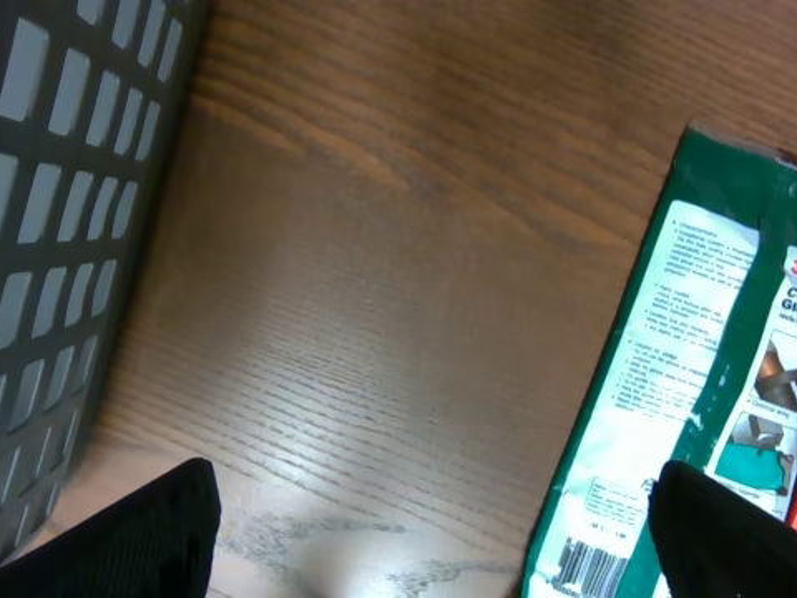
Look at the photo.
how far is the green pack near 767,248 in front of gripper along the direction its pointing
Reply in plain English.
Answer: It's 20.4 centimeters.
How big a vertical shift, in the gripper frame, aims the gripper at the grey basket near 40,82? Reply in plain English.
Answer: Looks like 6.1 centimeters up.
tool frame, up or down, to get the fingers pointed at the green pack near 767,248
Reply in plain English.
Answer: Shift down.
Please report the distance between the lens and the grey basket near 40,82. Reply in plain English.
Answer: The grey basket near 40,82 sits about 15.2 centimeters away.
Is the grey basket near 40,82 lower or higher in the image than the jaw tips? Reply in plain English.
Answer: The grey basket near 40,82 is higher in the image.
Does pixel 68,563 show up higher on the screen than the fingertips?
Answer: No.
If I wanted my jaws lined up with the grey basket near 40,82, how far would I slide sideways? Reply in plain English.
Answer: Best guess: 11.1 centimeters left.
